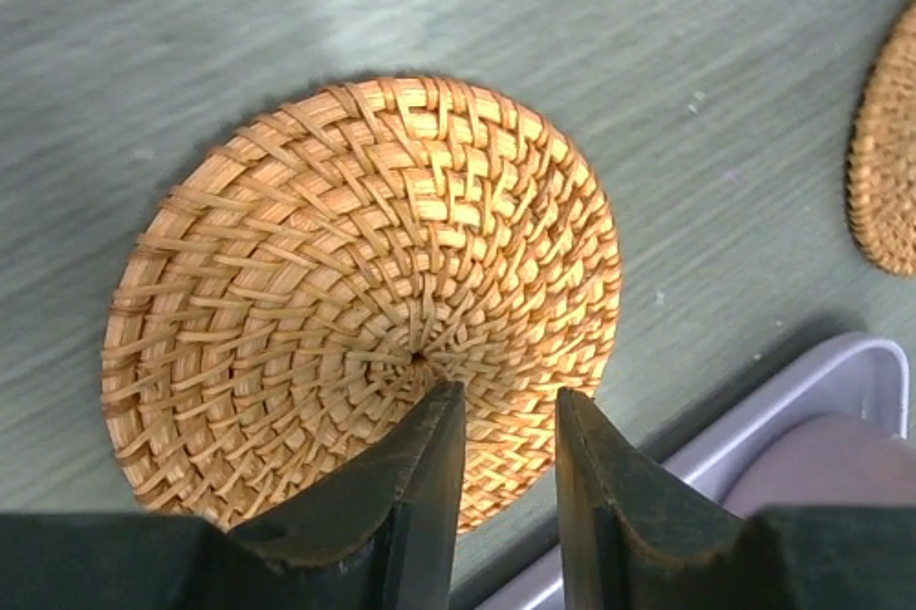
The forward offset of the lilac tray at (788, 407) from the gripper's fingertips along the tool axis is 3.8 centimeters.
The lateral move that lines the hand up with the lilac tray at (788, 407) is 8.8 centimeters to the right.
